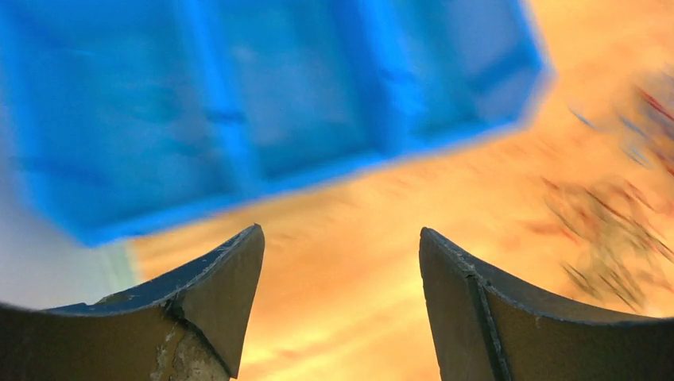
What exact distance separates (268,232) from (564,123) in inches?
16.13

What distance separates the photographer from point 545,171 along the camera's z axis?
441 mm

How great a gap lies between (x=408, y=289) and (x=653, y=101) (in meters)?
0.444

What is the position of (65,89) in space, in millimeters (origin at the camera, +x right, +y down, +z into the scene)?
(-253, -96, 310)

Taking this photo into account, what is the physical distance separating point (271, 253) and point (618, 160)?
47.3cm

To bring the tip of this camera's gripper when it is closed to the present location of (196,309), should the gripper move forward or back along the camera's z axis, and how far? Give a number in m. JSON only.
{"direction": "back", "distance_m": 0.068}

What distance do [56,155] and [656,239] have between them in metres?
0.681

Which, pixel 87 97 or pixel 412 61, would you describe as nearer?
pixel 87 97

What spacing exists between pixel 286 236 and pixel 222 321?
0.935 feet

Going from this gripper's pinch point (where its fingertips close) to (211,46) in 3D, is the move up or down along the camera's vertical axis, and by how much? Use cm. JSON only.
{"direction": "up", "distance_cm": 14.2}

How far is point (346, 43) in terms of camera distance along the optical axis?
0.386 m

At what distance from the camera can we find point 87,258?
338 mm

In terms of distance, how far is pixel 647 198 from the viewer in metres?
0.459

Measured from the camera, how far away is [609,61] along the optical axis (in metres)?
0.478

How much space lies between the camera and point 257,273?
14.1 cm

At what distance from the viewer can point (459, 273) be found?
0.099 meters

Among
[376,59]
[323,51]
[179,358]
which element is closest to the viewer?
[179,358]

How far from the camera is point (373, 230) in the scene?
398 mm

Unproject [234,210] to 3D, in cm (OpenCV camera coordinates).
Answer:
(-12.0, 1.9, 37.8)

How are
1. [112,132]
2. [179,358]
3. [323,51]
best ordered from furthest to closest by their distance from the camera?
1. [323,51]
2. [112,132]
3. [179,358]

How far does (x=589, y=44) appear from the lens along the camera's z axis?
0.477 metres

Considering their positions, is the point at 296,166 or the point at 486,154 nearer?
the point at 296,166

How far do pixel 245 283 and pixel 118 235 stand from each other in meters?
0.247

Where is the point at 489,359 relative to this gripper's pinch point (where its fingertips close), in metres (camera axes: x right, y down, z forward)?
(0.036, 0.021, -0.070)

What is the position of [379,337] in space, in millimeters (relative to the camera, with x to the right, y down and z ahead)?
(41, 162, 385)

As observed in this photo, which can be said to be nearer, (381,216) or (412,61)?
(381,216)

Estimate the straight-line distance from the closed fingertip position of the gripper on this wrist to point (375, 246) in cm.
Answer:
25.4
